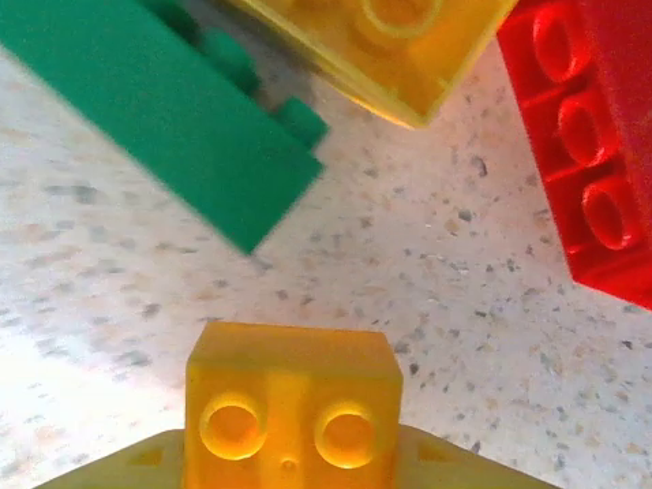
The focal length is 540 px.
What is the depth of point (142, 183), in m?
0.114
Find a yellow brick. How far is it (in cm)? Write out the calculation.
Position in the image: (292, 424)
Edges: (185, 435), (392, 449)
Span in pixels = √((392 − 185)² + (449 − 435)²) = 207 px
True span ≈ 3.0 cm
Distance from the camera = focal length × true span ÷ span in pixels = 540 × 3.0 ÷ 207 = 7.8 cm
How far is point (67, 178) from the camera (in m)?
0.115
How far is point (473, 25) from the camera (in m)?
0.087
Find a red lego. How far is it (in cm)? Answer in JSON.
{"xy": [607, 44], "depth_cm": 7.8}
